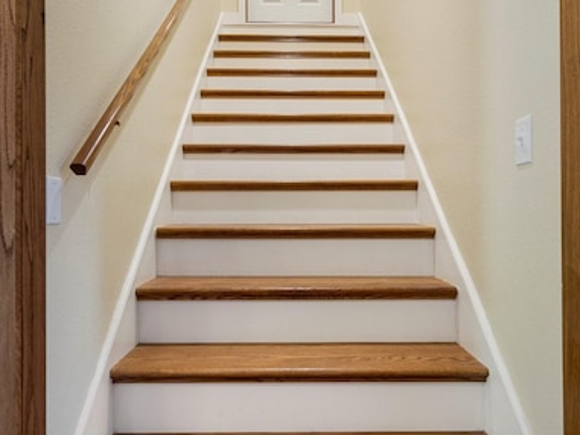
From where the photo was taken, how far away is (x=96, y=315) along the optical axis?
56.0 inches

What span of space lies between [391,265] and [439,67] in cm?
79

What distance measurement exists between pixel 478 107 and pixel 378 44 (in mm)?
2043

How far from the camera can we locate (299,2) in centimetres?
463

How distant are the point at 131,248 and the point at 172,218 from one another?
503 millimetres

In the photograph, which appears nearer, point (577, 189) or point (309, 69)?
point (577, 189)

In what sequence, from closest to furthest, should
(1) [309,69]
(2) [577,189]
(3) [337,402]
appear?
(2) [577,189]
(3) [337,402]
(1) [309,69]

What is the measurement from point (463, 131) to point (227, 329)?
103 cm

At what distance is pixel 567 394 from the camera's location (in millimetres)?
1096

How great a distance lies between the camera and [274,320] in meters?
1.74

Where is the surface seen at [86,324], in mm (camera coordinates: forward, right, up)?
(1350, -521, -274)

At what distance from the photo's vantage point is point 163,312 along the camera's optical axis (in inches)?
68.5

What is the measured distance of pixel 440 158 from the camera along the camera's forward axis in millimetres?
2007

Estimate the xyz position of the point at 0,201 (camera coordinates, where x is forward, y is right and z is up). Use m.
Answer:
(0.99, -0.54, 0.03)

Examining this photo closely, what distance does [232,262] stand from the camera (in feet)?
6.54

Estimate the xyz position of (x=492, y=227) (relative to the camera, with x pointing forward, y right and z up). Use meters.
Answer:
(1.52, 0.59, -0.03)

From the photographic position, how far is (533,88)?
1.25m

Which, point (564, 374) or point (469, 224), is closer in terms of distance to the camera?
point (564, 374)

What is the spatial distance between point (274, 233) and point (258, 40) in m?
2.34

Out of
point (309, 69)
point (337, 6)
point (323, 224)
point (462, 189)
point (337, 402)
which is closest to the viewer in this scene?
point (337, 402)

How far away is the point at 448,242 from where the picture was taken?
1.85m

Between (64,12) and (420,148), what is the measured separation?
155cm
